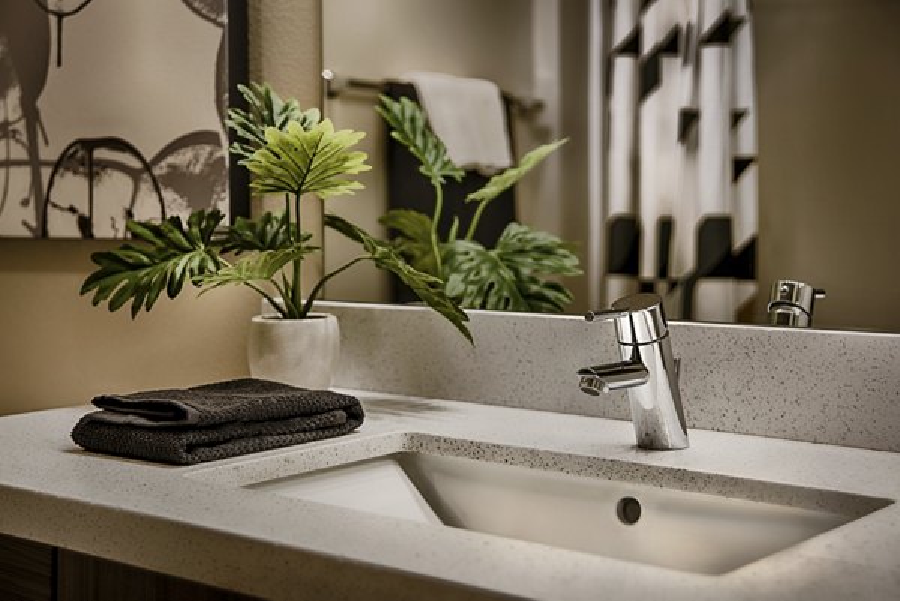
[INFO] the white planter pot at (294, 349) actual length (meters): 0.10
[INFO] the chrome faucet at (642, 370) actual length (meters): 0.14
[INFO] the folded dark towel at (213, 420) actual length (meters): 0.26
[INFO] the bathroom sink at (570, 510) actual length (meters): 0.56
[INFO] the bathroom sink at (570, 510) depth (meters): 1.74
